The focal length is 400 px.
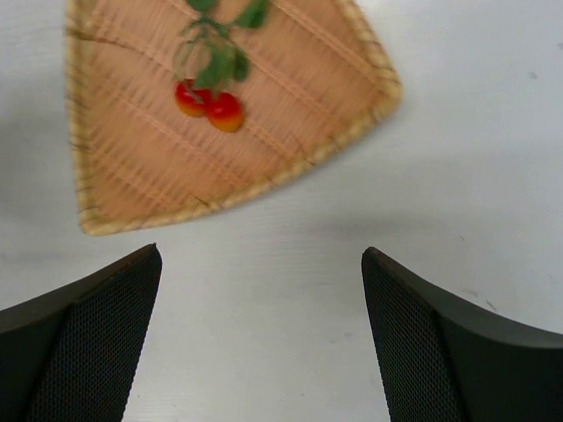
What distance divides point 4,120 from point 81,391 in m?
0.32

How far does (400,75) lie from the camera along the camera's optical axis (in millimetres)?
264

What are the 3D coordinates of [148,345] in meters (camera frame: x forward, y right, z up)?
(0.373, -0.127, -0.128)

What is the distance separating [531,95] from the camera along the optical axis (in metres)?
0.26

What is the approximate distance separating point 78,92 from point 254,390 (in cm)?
29.4

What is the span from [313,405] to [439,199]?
22.3cm

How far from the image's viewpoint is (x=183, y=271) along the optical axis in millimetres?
340

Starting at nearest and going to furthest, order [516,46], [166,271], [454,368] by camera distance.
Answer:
[454,368], [516,46], [166,271]

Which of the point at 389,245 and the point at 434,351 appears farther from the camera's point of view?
the point at 389,245

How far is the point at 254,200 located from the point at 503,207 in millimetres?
181

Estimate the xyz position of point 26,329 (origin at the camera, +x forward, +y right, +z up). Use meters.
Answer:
(0.072, -0.048, -0.022)

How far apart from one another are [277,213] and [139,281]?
18.9cm

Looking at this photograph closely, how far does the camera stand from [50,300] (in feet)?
0.30

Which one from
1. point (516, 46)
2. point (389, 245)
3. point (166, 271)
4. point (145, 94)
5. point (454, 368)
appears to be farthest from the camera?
point (166, 271)

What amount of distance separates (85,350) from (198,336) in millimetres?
282

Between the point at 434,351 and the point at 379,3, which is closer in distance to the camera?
the point at 434,351

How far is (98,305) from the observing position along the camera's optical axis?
0.318ft

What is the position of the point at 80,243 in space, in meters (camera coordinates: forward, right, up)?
(0.346, -0.179, -0.029)

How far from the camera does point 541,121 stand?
25.9cm

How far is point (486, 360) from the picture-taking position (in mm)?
63

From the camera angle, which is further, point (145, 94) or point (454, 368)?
point (145, 94)

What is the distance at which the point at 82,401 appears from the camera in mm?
90

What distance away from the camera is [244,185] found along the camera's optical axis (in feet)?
0.89
